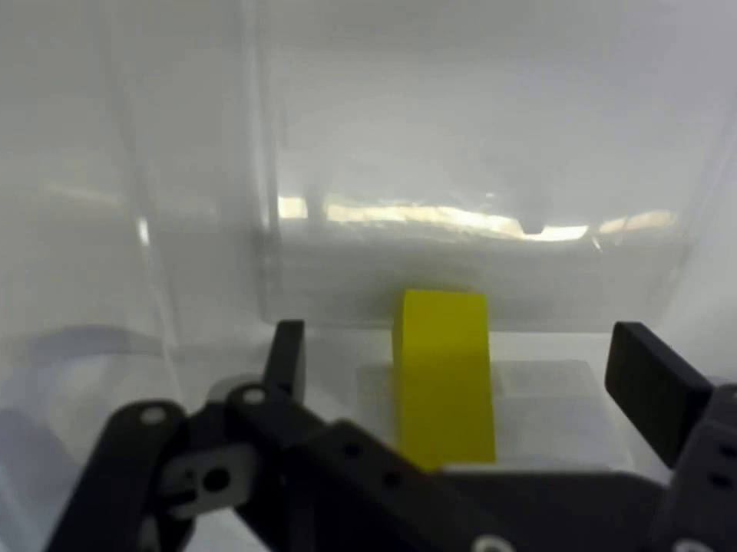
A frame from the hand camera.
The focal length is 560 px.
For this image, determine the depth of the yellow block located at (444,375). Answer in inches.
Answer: 6.6 in
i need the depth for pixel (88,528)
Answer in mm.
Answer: 79 mm
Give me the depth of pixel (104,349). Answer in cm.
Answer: 19.8 cm
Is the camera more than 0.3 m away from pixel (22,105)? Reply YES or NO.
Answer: NO
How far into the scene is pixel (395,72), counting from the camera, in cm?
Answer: 15.3 cm
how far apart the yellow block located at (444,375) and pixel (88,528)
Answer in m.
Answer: 0.109 m
